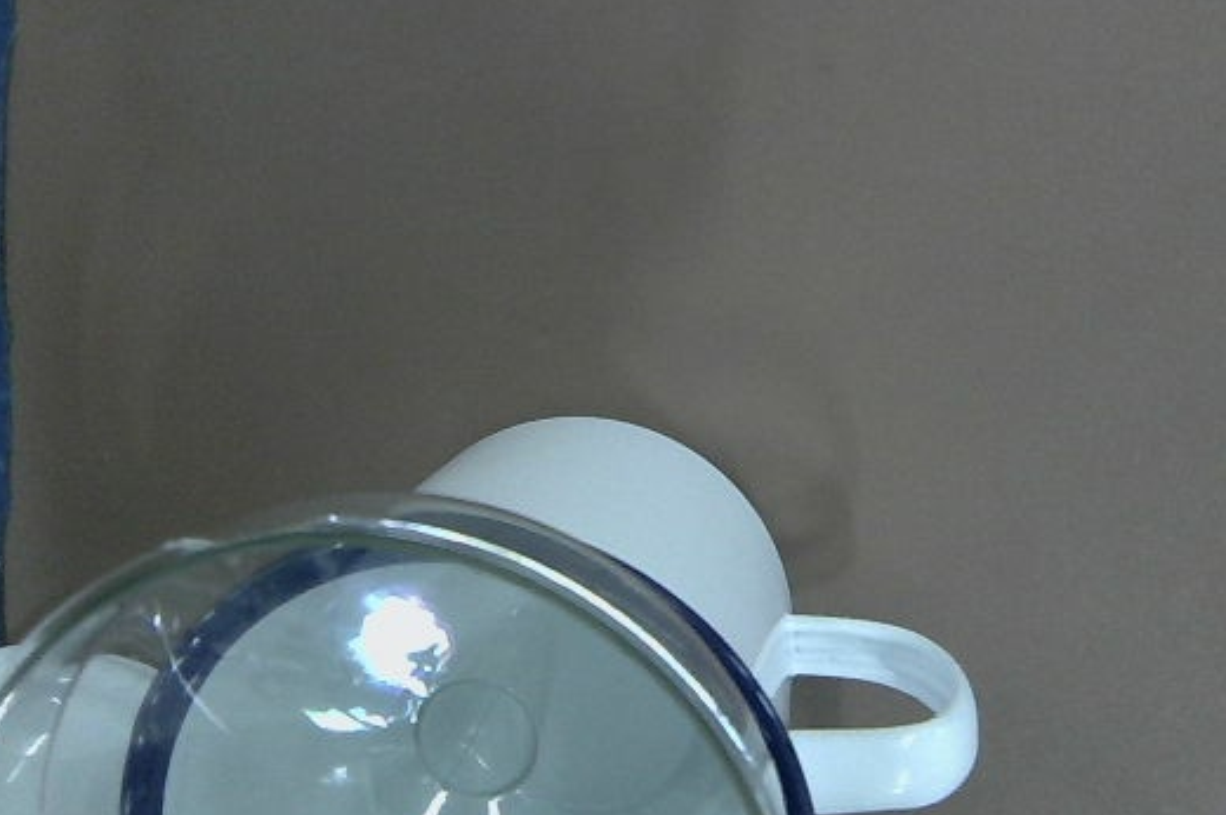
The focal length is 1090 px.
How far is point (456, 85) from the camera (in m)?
0.253
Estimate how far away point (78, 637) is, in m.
0.188
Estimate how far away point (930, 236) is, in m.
0.246
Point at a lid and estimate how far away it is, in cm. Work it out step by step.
Position in the image: (225, 733)
Endpoints: (10, 677), (750, 677)
Span in pixels = 750 - 10 = 740 px
Physical span ~ 12.6 cm
Depth = focal length * physical span / span in pixels = 1090 * 12.6 / 740 = 18.6 cm
